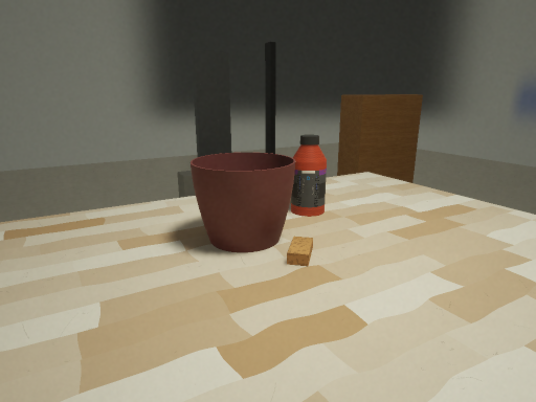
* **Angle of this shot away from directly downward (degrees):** 73
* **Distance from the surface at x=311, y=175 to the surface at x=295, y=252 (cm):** 18.3
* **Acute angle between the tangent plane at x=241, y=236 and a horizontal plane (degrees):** 75
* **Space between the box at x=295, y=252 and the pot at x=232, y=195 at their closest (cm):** 1.9
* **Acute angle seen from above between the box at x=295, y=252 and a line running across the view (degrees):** 78
